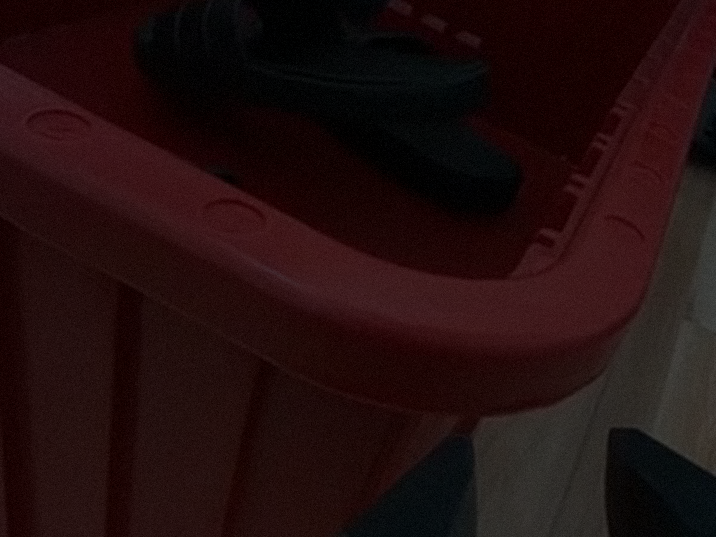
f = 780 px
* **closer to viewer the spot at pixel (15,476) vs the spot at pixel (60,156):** the spot at pixel (60,156)
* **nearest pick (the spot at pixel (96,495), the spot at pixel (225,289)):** the spot at pixel (225,289)
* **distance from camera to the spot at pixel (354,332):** 117 mm
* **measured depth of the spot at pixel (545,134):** 626 mm
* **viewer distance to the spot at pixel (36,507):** 222 mm
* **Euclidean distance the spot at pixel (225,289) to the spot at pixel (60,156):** 34 mm
